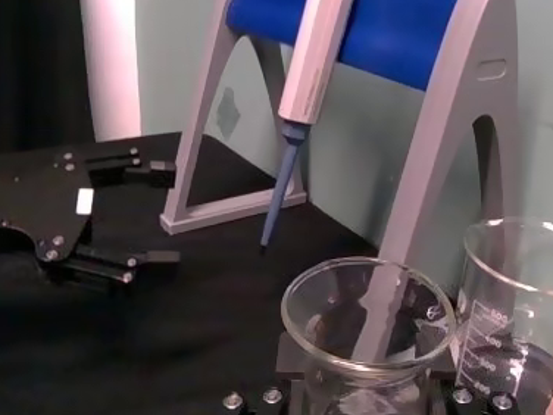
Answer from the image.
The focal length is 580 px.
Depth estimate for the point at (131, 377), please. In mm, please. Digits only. 410
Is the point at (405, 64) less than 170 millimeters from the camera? No
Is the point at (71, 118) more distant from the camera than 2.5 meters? No
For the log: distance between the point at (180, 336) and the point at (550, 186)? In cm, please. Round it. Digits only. 29
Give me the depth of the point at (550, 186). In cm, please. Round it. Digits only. 40
